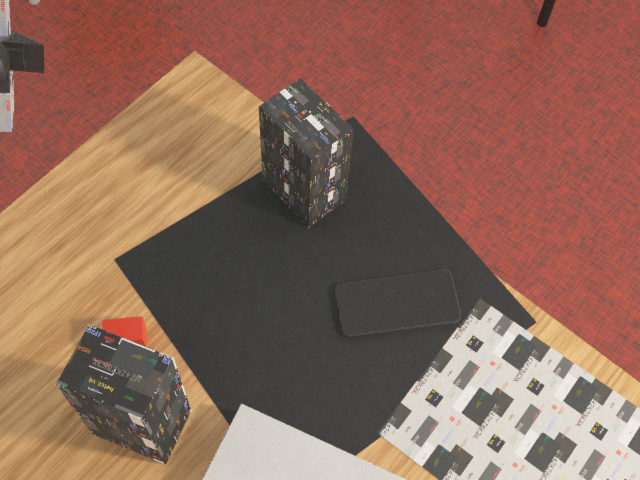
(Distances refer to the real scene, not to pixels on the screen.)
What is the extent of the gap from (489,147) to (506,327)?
4.036ft

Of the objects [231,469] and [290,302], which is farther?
[290,302]

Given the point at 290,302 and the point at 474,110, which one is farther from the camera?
the point at 474,110

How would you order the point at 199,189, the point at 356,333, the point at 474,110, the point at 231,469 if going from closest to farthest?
the point at 231,469
the point at 356,333
the point at 199,189
the point at 474,110

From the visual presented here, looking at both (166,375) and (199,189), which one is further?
(199,189)

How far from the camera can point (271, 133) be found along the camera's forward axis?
41.10 inches

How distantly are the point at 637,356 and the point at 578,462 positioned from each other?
108.2 centimetres

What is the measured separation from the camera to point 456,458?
3.323ft

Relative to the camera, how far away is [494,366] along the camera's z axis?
1.063 m

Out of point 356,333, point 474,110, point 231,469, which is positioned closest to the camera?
point 231,469

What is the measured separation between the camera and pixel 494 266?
6.906 feet

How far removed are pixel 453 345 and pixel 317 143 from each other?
0.949ft

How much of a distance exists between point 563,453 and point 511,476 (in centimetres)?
6.6

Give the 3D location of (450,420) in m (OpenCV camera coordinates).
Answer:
(0.148, 0.204, 1.032)

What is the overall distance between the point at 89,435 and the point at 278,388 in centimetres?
21.6

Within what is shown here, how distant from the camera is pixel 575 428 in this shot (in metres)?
1.032

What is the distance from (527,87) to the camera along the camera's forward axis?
7.678ft

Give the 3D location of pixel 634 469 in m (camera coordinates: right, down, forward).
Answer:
(0.350, 0.255, 1.013)

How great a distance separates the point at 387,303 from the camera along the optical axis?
1.087 metres

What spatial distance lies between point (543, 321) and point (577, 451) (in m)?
0.158

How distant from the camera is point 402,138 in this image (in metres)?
2.259

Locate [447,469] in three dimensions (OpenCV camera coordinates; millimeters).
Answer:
(141, 254, 1007)

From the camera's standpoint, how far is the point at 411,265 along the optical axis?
112.0 centimetres
